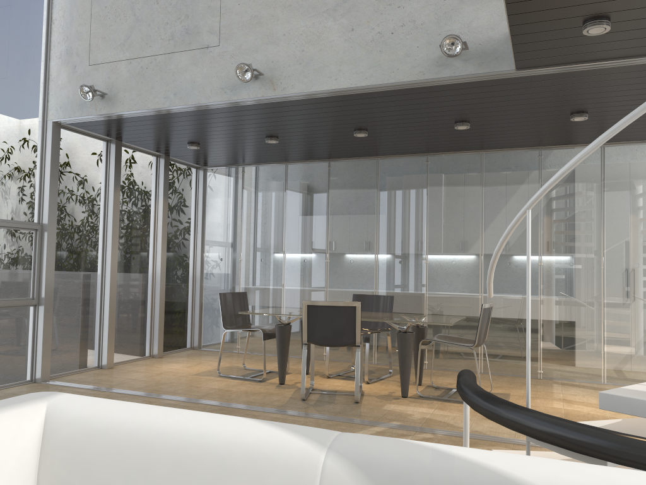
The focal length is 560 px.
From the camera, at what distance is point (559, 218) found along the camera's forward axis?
21.2ft

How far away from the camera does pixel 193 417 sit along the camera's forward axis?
184 cm

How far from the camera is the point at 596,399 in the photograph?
17.9 ft

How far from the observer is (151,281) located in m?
7.41

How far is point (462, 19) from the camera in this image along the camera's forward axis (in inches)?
168

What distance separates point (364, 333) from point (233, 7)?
3480 mm

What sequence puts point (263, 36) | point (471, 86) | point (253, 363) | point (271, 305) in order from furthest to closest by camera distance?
point (271, 305) > point (253, 363) > point (263, 36) > point (471, 86)

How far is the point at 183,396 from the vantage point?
520 cm

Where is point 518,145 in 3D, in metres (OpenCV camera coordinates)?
(2.28, -1.13, 6.50)

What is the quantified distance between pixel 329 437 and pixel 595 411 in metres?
4.19

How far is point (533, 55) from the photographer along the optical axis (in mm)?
3814

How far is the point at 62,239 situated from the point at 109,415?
15.4 feet

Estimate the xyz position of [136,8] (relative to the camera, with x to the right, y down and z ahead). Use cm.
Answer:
(-182, -228, 546)

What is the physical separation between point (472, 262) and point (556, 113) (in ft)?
7.31

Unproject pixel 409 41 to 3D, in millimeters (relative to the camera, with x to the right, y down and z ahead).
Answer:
(684, -1579, 4410)

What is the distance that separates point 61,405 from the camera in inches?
79.3

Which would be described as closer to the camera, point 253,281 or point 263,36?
point 263,36

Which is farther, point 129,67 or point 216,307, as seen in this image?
point 216,307

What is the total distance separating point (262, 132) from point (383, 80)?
202 centimetres

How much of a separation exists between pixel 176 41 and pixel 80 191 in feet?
7.06

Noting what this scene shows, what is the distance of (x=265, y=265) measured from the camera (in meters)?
7.89

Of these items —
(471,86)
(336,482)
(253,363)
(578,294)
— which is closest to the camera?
(336,482)

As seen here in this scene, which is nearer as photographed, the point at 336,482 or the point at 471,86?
the point at 336,482
